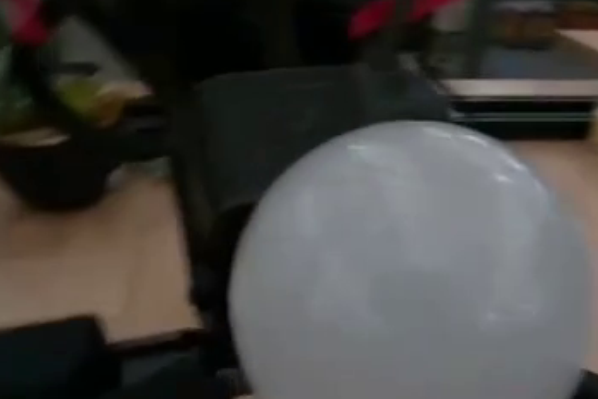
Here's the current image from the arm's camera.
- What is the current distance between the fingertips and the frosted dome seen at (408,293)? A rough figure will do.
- Estimated at 4 cm.
